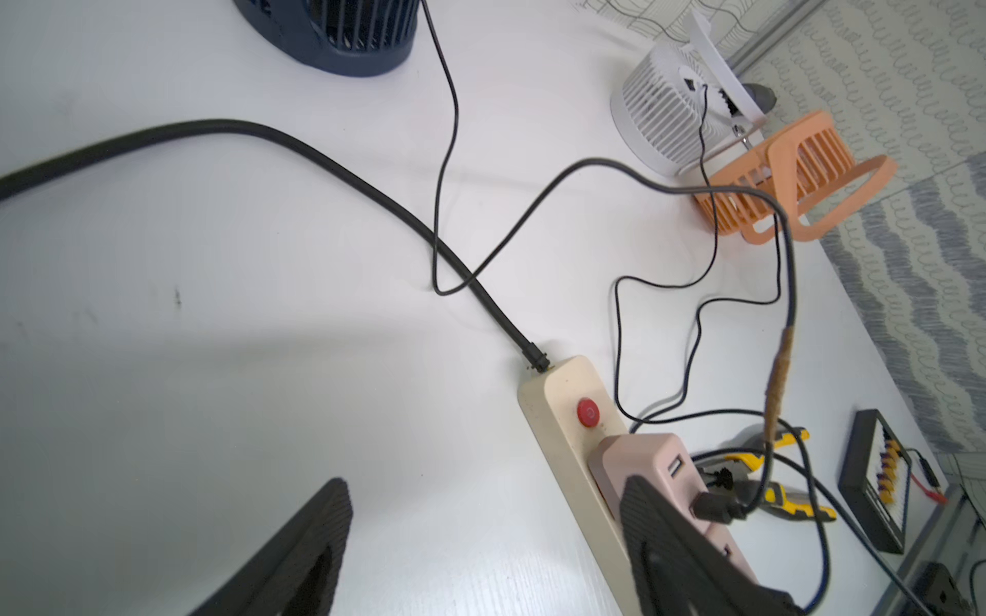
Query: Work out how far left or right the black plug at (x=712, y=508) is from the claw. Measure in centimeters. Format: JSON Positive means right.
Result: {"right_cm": 10.0}
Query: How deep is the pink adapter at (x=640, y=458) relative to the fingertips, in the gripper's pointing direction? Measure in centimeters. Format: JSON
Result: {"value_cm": 5.8}
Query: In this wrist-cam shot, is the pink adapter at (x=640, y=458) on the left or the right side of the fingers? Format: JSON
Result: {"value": "right"}
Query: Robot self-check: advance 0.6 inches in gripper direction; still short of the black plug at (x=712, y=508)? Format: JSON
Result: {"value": true}
